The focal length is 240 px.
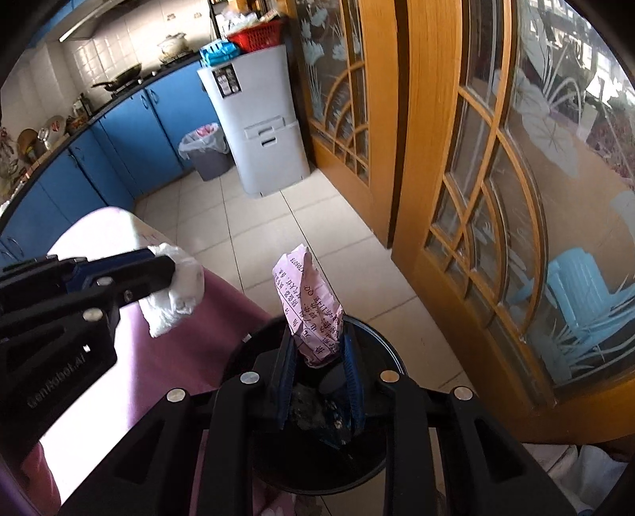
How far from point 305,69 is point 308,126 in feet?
1.02

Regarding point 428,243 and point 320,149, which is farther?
point 320,149

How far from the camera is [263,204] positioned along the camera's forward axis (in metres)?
1.14

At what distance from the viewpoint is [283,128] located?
0.94 m

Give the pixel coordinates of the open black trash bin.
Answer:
(381, 349)

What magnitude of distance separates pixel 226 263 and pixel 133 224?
2.490ft

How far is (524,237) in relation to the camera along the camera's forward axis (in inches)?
11.74

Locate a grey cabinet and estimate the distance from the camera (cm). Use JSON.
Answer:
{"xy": [262, 127], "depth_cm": 90.2}

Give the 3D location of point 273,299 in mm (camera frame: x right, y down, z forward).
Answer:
(-155, 103, 845)

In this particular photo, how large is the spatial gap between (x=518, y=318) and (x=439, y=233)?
0.28 meters

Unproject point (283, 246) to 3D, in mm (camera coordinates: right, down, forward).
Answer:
(-135, -92, 970)

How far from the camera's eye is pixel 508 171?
277 millimetres

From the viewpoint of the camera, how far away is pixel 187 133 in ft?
4.07

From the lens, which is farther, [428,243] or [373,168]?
[373,168]

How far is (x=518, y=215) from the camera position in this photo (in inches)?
11.70

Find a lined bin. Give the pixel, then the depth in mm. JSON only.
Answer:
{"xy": [206, 149], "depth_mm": 1186}

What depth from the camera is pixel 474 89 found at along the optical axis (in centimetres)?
25.2

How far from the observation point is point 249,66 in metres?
0.65

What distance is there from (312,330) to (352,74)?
2.332 ft

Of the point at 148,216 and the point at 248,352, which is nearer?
the point at 248,352

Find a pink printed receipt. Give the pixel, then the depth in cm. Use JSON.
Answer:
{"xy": [308, 302], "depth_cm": 11.8}
